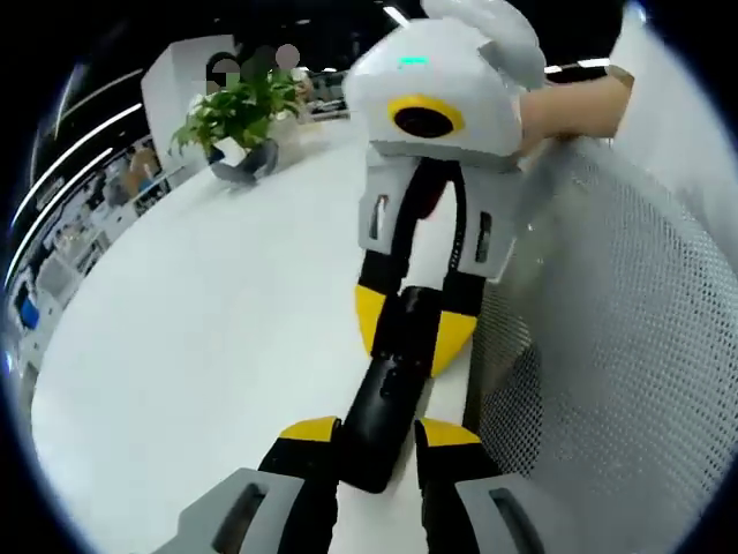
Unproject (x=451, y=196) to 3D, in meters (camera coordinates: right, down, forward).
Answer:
(0.102, -0.147, 0.328)

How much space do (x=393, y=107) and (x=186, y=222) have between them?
52.3 cm

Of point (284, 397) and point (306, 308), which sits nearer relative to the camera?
point (284, 397)

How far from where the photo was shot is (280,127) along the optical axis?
0.454 metres

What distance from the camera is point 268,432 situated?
0.437ft

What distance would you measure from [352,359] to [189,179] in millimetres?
1103

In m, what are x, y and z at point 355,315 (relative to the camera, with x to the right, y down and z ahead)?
(-0.021, 0.015, 0.195)

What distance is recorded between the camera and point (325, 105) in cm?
135.6

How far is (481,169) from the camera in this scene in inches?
4.10

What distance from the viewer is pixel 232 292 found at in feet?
0.730

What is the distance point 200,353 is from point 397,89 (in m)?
0.240

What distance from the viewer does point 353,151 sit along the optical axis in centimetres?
54.0

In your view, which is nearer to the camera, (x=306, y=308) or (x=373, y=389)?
(x=373, y=389)

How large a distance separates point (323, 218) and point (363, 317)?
0.648 ft

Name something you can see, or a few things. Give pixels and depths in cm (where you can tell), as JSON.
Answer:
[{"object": "black remote control", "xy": [386, 398], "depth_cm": 13.1}, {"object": "potted plant", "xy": [241, 121], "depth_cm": 39.5}, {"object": "white mesh panel", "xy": [623, 322]}]

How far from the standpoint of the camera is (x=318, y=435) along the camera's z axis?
87 millimetres

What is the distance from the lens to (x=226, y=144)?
44.5 centimetres

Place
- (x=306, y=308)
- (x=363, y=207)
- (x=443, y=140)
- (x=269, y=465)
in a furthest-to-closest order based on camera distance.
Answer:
(x=306, y=308) > (x=363, y=207) > (x=443, y=140) > (x=269, y=465)
